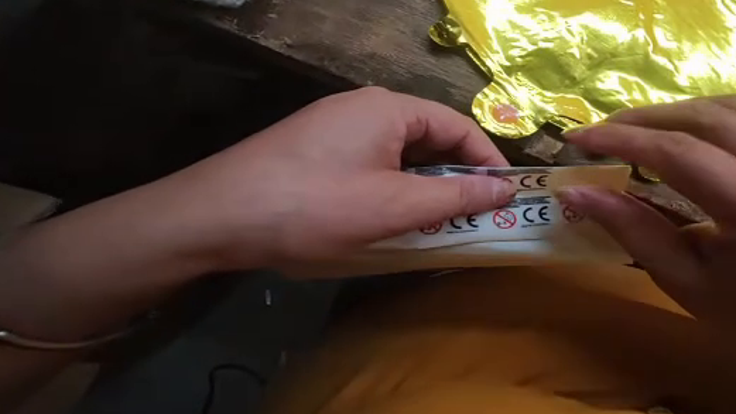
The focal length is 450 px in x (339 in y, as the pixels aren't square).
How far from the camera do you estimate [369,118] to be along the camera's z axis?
0.156m

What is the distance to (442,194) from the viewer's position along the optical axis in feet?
0.541

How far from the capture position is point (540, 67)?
222 millimetres

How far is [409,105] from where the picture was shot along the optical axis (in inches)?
6.36

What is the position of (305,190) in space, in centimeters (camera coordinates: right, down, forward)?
(-1.8, -0.7, 14.4)

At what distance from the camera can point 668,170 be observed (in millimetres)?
126

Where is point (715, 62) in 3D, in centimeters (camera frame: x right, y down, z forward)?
(20.2, -10.4, 20.9)

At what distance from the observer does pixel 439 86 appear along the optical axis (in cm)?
23.9

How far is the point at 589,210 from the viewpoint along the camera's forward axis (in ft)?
0.517

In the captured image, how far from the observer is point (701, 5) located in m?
0.203

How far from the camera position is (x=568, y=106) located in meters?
0.221

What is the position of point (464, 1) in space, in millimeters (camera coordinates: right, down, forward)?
(49, -150, 222)
